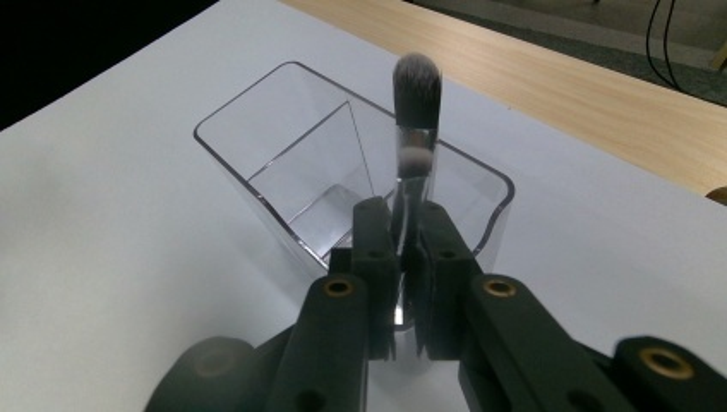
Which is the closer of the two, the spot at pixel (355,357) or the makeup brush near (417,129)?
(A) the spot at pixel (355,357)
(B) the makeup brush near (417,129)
A

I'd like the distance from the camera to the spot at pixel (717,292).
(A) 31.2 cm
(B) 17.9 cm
B

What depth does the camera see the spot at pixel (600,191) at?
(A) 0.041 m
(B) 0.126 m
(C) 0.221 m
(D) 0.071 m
C

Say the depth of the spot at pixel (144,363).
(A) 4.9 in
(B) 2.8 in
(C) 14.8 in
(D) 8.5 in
D

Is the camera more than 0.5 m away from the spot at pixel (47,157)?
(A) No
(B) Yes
A

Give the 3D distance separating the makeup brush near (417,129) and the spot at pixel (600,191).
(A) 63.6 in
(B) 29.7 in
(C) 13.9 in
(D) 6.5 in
D

